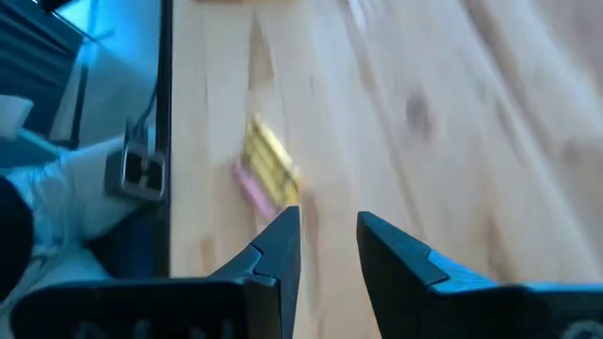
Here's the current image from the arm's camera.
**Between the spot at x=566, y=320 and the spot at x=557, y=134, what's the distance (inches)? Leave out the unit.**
8.8

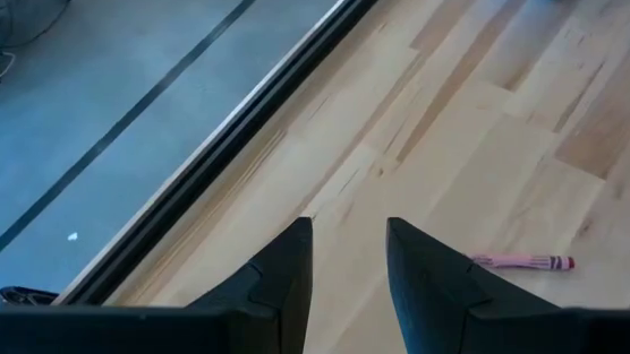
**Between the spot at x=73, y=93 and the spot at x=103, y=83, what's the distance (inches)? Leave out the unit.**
7.3

